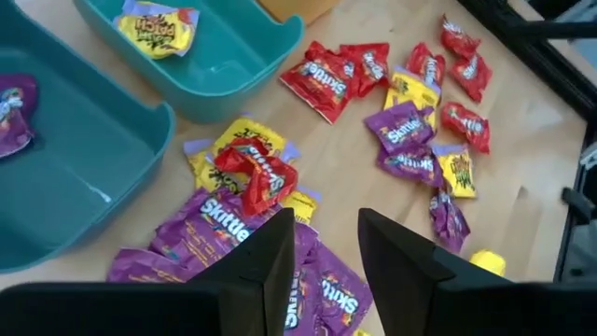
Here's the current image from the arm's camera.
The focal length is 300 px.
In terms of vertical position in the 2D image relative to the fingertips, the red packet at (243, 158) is further up.
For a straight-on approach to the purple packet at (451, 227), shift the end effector 16 centimeters to the right and 13 centimeters down.
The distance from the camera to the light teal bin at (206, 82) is 32 centimeters.
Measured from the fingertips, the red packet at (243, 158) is 17 centimeters away.
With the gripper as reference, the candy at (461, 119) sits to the right.
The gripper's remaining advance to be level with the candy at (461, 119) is 33 centimeters.
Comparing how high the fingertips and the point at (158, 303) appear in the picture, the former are higher.
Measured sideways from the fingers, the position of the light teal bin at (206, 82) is 11 centimeters to the left.
